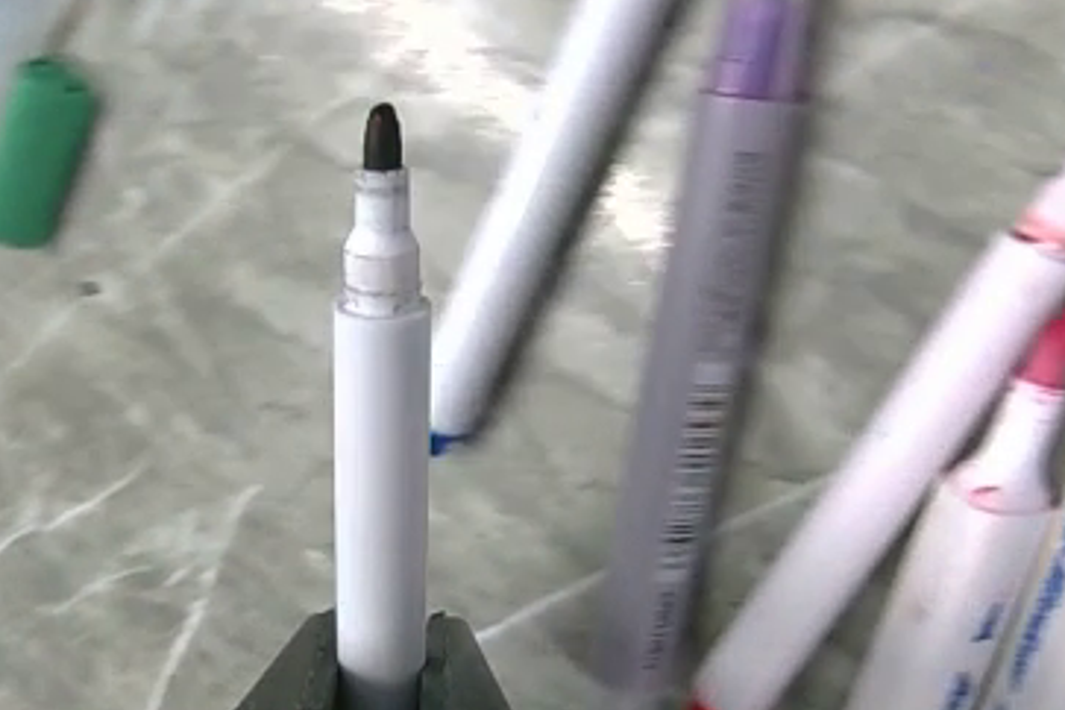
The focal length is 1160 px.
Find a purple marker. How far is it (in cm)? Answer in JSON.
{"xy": [734, 192], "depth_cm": 12.8}
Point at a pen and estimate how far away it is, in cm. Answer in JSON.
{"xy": [382, 315], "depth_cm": 10.2}
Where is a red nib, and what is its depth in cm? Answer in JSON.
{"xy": [1054, 359], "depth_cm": 11.7}
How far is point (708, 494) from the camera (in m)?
0.144
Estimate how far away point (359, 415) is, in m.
0.108
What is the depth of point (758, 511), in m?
0.146
